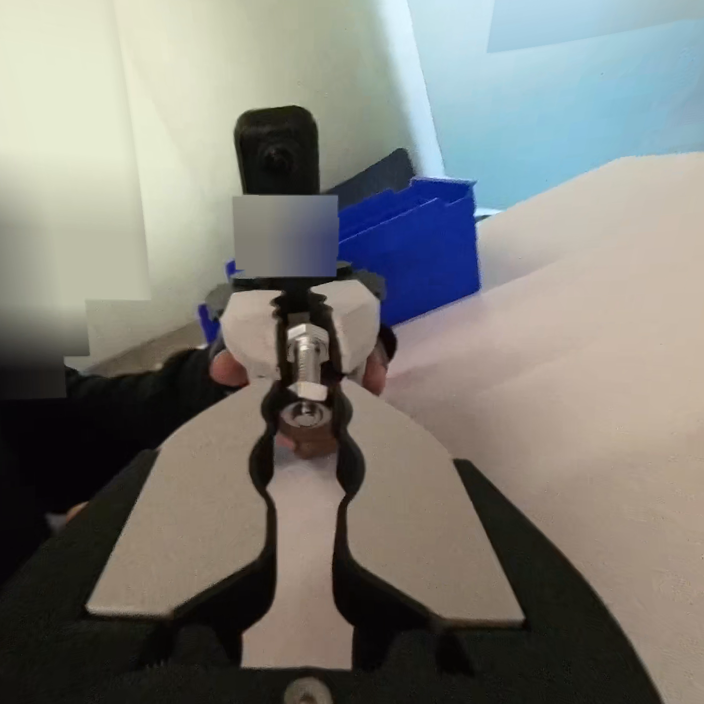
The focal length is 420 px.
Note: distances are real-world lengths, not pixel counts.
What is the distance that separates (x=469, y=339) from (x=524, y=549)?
310mm

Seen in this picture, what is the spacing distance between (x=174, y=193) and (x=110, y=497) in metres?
1.366

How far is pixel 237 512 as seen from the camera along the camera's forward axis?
0.072 metres

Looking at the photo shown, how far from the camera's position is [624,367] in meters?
0.274

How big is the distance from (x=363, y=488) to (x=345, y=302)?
11.9 centimetres

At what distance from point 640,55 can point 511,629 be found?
0.786 m

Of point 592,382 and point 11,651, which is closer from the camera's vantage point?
point 11,651

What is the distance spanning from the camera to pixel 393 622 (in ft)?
0.208

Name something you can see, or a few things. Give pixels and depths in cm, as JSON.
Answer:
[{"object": "bolt", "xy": [304, 362], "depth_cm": 14.7}]

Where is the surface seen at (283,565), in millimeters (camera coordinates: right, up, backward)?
(-38, -118, -213)

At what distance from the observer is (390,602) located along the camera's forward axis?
0.204 ft

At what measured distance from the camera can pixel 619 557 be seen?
16.9cm

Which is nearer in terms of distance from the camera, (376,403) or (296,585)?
(376,403)

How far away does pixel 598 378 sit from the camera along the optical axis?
27.2 cm

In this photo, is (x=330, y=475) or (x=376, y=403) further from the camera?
(x=330, y=475)

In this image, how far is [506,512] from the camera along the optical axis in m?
0.079

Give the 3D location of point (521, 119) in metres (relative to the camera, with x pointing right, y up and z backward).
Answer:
(0.314, 0.428, -0.919)

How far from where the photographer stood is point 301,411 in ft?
0.451
